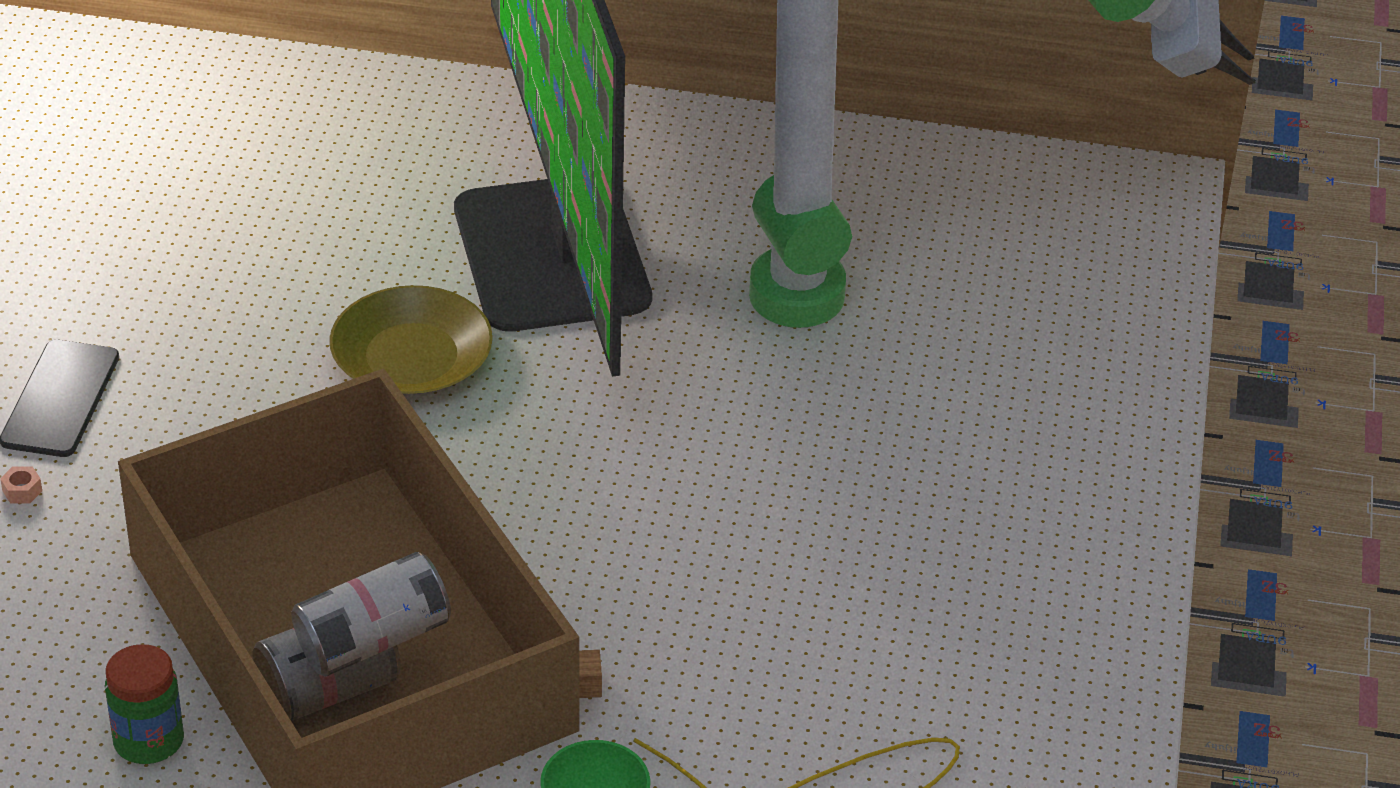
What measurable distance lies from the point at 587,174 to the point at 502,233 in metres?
0.330

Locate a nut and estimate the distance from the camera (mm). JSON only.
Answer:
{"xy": [18, 478], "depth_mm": 2915}

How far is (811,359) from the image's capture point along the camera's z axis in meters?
3.079

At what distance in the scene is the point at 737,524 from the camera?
2.908 m

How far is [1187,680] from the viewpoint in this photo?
13.068ft

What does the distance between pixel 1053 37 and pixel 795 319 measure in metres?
0.435

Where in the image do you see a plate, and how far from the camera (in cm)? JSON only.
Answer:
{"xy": [412, 337], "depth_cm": 308.0}

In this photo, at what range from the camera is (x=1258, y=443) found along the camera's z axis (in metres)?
4.309

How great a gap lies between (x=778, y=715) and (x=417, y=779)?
32.4 centimetres

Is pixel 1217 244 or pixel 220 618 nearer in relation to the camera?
pixel 220 618

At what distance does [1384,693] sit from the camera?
3977 mm

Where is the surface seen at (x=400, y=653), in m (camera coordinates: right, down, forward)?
(-0.265, 0.230, 2.774)

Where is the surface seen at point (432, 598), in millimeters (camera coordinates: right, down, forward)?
(-226, 173, 2648)

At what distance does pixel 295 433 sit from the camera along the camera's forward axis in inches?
112.41

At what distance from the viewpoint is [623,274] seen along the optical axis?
3149 mm

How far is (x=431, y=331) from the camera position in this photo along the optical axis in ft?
10.128

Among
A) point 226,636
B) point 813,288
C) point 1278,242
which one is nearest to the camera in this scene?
point 226,636

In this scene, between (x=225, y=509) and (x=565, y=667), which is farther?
(x=225, y=509)

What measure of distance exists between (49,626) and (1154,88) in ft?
4.194
